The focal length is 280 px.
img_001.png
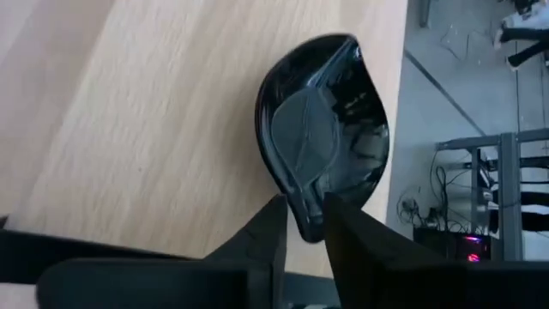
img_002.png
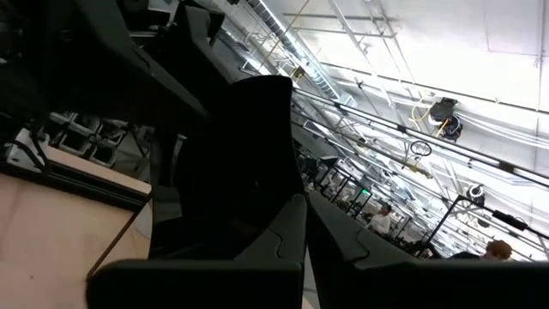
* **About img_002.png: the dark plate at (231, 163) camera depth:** 13.8cm.
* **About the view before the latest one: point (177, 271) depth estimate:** 3.5cm.
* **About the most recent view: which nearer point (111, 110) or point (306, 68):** Point (111, 110).
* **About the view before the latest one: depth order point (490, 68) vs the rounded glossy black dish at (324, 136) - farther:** Point (490, 68).
